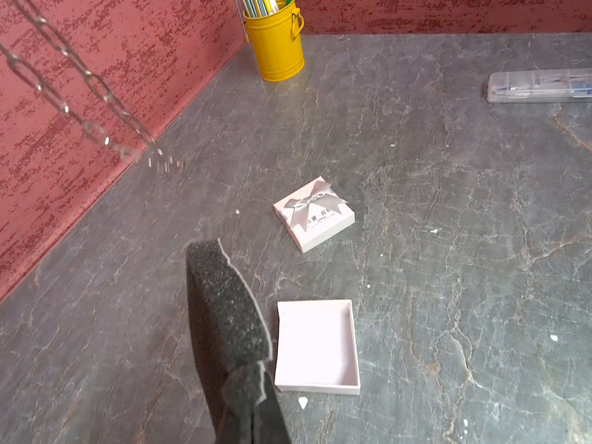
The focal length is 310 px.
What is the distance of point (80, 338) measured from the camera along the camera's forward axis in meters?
0.369

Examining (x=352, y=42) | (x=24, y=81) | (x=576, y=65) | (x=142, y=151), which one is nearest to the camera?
(x=24, y=81)

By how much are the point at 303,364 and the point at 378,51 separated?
20.97 inches

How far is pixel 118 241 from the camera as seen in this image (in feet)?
1.485

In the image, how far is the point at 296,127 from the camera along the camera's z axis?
1.701 ft

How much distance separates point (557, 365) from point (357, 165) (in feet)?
0.892

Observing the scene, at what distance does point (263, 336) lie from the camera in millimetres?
90

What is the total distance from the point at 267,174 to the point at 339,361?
269mm

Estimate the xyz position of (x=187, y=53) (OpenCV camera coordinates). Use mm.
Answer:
(-238, -343, 637)

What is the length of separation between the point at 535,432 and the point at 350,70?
519 mm

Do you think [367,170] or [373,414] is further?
[367,170]

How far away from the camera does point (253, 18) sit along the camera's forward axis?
524 millimetres

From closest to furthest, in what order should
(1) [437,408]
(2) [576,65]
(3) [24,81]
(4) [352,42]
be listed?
(1) [437,408]
(3) [24,81]
(2) [576,65]
(4) [352,42]

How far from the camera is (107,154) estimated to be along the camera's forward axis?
21.45 inches

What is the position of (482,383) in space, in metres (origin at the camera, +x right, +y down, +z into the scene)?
(0.150, 0.124, 0.282)

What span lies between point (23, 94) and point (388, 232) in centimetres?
54.5

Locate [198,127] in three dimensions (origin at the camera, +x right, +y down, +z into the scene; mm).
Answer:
(-193, -173, 582)

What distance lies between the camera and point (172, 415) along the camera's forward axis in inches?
11.90

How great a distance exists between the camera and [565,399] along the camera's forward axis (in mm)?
268

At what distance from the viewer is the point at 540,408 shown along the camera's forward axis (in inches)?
10.54

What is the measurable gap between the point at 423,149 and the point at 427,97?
0.105 metres

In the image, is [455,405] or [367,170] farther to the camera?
[367,170]

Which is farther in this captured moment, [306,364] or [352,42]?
[352,42]
